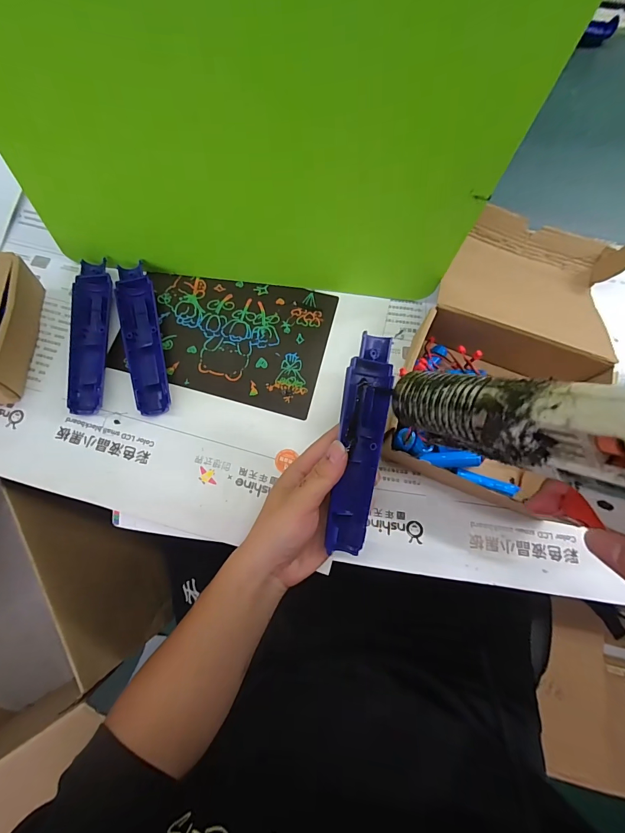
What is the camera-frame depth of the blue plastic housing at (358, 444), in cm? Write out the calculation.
Opposite edges: (375, 336), (344, 552)
Real span parallel to the image plane ≈ 17.0 cm
Apparent span = √((375 - 344)² + (552 - 336)²) = 218 px
Focal length ≈ 370 px
Depth = focal length · real span / apparent span = 370 · 17.0 / 218 = 28.9 cm
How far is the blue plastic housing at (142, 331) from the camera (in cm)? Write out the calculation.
Opposite edges: (131, 268), (154, 416)
Real span parallel to the image plane ≈ 15.1 cm
Apparent span = √((154 - 131)² + (416 - 268)²) = 150 px
Depth = focal length · real span / apparent span = 370 · 15.1 / 150 = 37.2 cm
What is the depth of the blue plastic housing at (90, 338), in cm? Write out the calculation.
Opposite edges: (93, 264), (85, 415)
Real span parallel to the image plane ≈ 15.6 cm
Apparent span = √((93 - 85)² + (415 - 264)²) = 151 px
Depth = focal length · real span / apparent span = 370 · 15.6 / 151 = 38.2 cm
